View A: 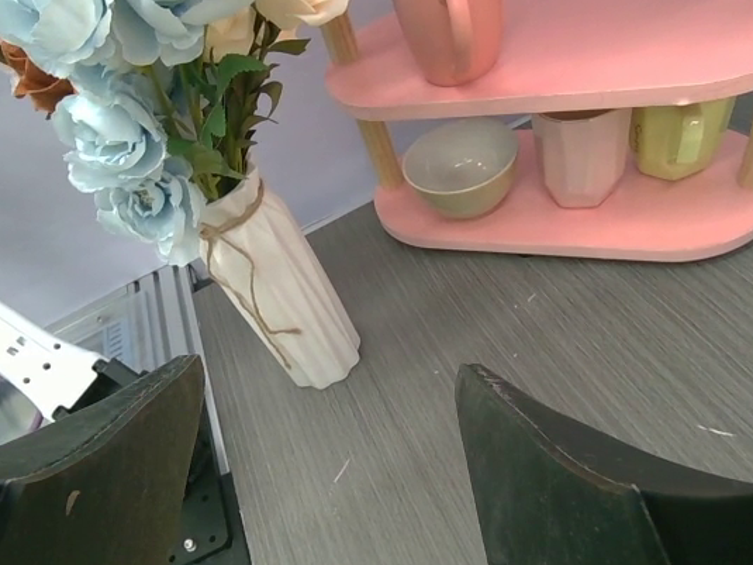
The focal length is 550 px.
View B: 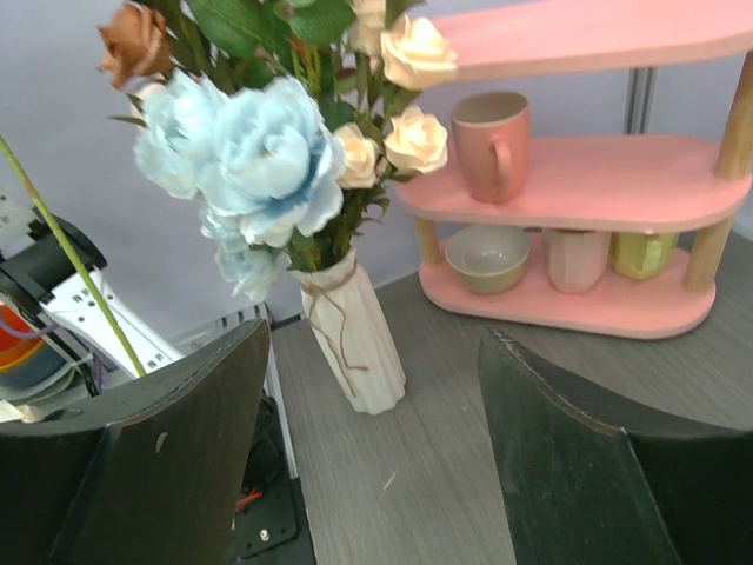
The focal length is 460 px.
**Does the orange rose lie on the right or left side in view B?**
left

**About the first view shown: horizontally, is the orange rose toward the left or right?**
left

